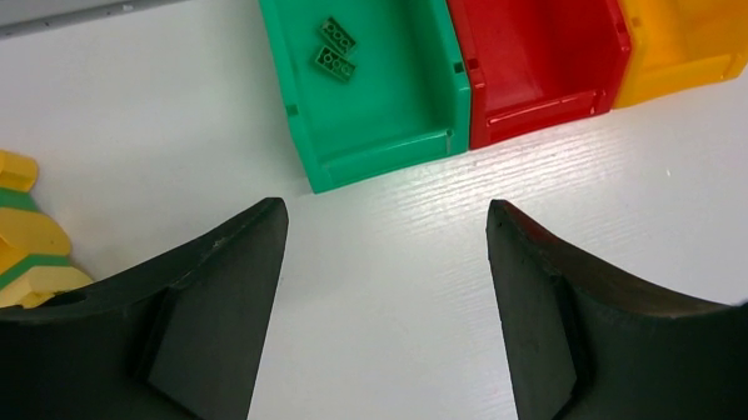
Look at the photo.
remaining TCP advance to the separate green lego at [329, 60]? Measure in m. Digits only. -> 0.212
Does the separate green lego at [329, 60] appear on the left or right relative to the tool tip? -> left
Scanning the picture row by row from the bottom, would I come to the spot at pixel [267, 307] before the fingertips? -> yes
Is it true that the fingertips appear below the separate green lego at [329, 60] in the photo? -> yes
